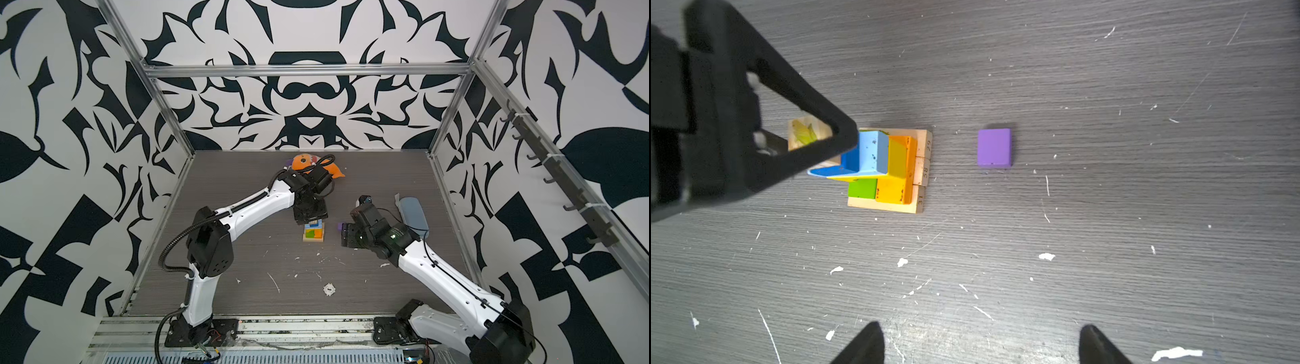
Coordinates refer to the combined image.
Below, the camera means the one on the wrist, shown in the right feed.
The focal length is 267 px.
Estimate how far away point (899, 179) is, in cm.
23.8
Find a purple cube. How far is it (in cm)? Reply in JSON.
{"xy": [994, 147], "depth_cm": 23.4}
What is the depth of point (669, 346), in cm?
32.3
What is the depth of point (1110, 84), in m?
0.230
